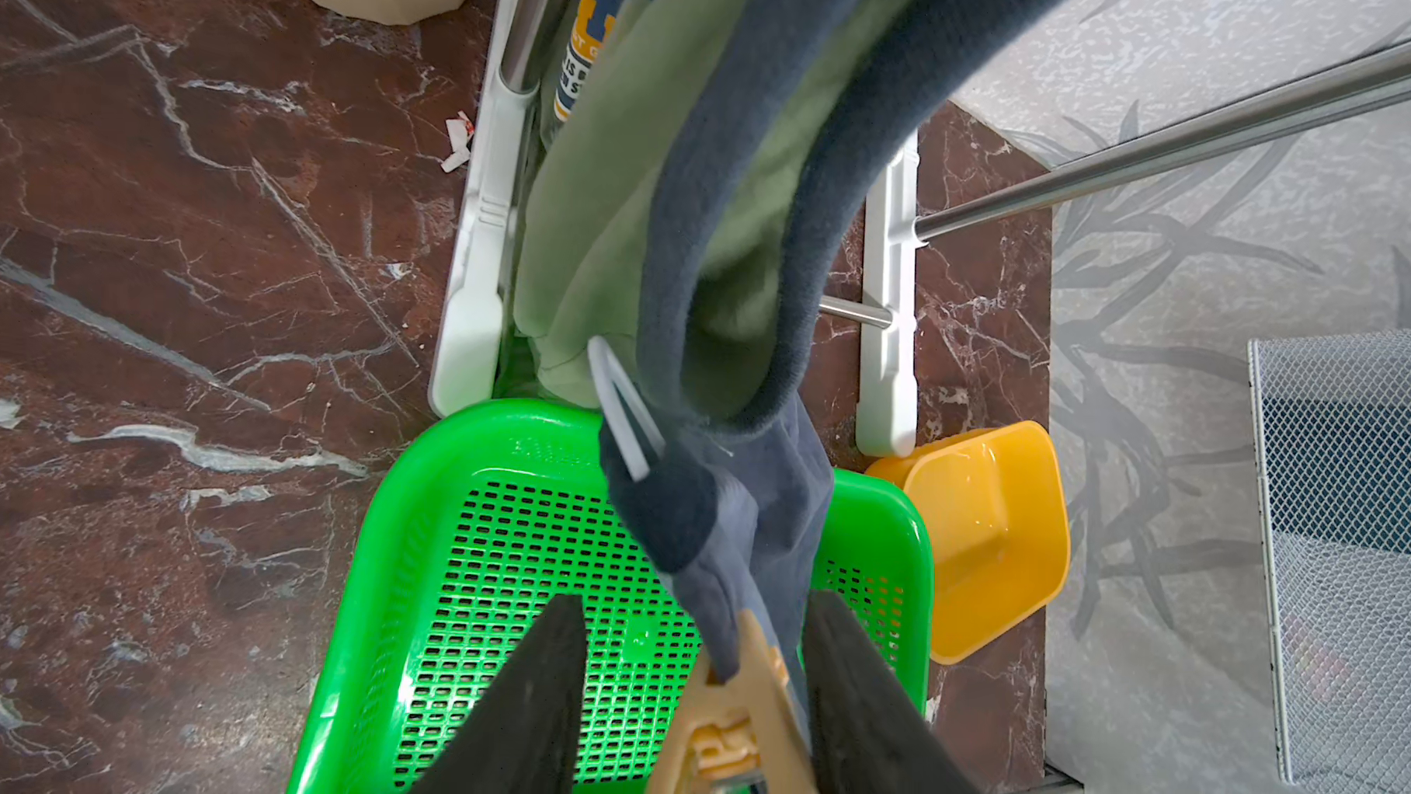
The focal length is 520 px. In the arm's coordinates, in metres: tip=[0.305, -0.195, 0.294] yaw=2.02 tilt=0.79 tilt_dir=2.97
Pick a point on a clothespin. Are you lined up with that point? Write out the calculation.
Clothespin: pixel (731, 717)
Going straight down, the gripper lands at: (694, 621)
Error right in the image ≈ 0.002 m
Error up in the image ≈ -0.013 m
Image right, in the arm's axes = (cos(yaw), sin(yaw)) = (cos(2.02), sin(2.02)) = (-0.434, 0.901)
Image up, in the arm's axes = (-sin(yaw), cos(yaw)) = (-0.901, -0.434)
Move = error right × image right + error up × image up = 0.002 × (-0.434, 0.901) + (-0.013) × (-0.901, -0.434) = (0.011, 0.007) m
Target = tip + move = (0.305, -0.195) + (0.011, 0.007) = (0.316, -0.188) m
Distance to move = √(0.011² + 0.007²) = 0.013 m
Lined up (within 0.02 m)? 0.013 < 0.02, so yes
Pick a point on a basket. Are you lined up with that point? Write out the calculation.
Basket: pixel (387, 507)
Going straight down, the gripper lands at: (694, 621)
Error right in the image ≈ -0.047 m
Error up in the image ≈ -0.004 m
Image right, in the arm's axes = (cos(yaw), sin(yaw)) = (cos(2.02), sin(2.02)) = (-0.434, 0.901)
Image up, in the arm's axes = (-sin(yaw), cos(yaw)) = (-0.901, -0.434)
Move = error right × image right + error up × image up = -0.047 × (-0.434, 0.901) + (-0.004) × (-0.901, -0.434) = (0.024, -0.041) m
Target = tip + move = (0.305, -0.195) + (0.024, -0.041) = (0.329, -0.236) m
Distance to move = √(0.024² + (-0.041)²) = 0.048 m
Lined up (within 0.02 m)? 0.048 ≥ 0.02, so no
